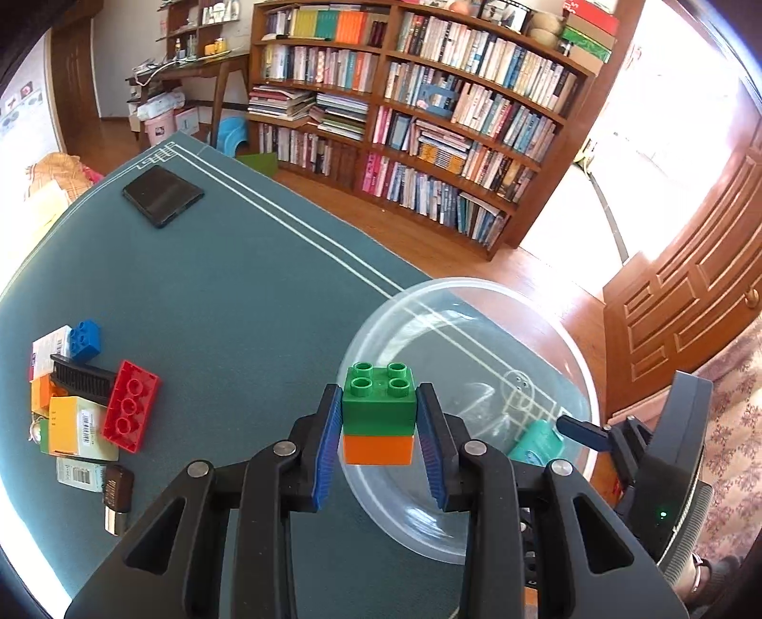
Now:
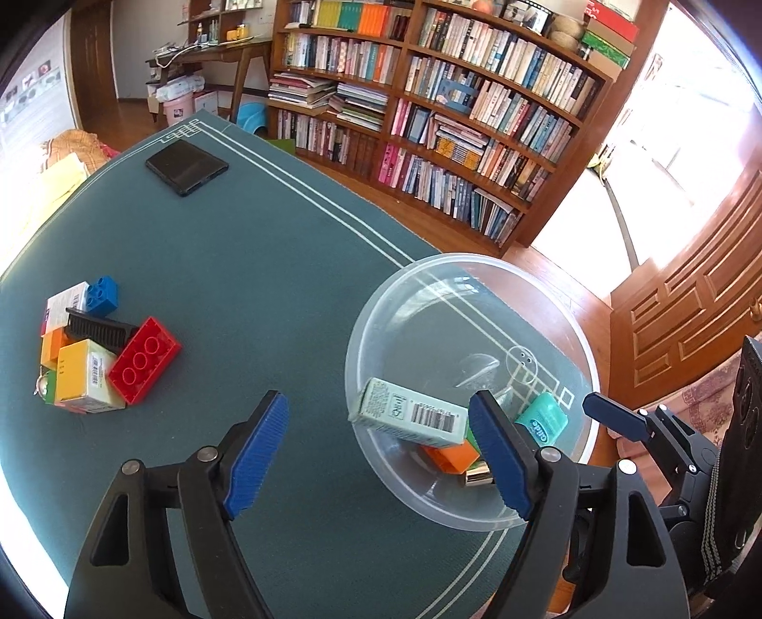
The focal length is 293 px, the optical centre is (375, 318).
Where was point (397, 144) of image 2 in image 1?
[379, 152]
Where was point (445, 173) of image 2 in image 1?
[429, 178]
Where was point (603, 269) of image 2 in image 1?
[593, 265]
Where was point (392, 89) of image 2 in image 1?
[372, 96]
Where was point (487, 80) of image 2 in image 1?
[467, 82]
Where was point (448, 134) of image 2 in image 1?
[430, 139]
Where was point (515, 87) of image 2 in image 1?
[496, 88]
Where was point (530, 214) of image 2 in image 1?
[517, 215]
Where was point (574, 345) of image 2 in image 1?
[569, 361]
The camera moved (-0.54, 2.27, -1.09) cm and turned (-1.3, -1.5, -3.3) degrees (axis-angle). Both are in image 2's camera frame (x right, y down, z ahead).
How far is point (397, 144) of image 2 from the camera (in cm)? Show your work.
Same point in image 1: (379, 152)
Lens distortion: too large to triangulate
Depth by eye ~ 125.6 cm
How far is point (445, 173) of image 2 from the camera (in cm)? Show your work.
Same point in image 1: (429, 178)
Lens distortion: too large to triangulate
Depth by eye ~ 129.0 cm
